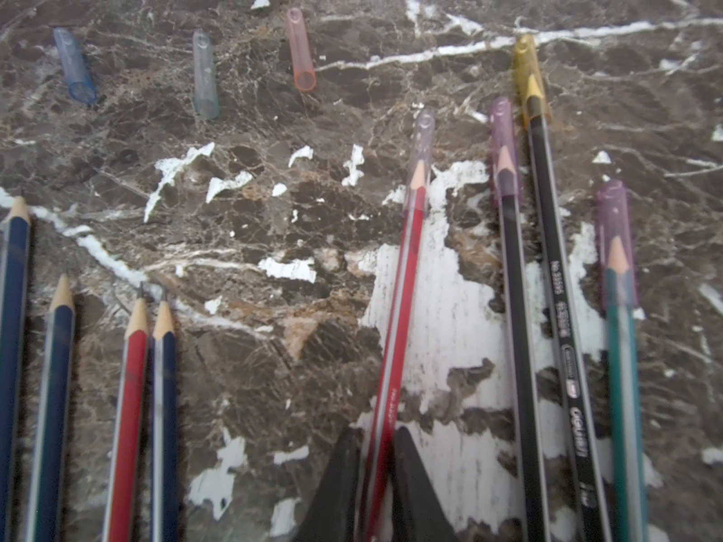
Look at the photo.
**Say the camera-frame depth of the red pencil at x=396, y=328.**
about 105 mm

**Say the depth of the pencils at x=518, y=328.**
about 100 mm

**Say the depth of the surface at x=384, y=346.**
about 105 mm

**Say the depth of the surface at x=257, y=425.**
about 103 mm

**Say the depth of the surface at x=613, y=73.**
about 138 mm

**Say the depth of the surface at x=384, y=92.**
about 145 mm

